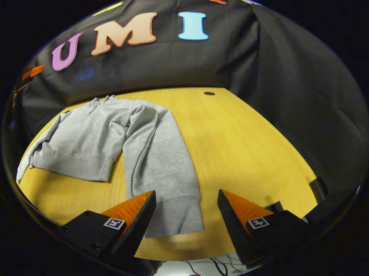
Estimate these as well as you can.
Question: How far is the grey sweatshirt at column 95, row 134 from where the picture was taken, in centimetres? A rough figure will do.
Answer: 29 cm

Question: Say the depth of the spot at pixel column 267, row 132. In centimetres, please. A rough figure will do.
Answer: 30 cm

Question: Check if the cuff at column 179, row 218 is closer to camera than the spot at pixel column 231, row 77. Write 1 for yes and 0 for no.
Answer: 1

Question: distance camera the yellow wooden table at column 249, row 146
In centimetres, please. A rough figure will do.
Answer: 26 cm

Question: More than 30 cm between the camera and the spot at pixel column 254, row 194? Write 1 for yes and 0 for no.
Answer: 0

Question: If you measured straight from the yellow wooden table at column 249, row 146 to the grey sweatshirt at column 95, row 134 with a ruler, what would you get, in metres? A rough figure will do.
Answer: 0.42 m

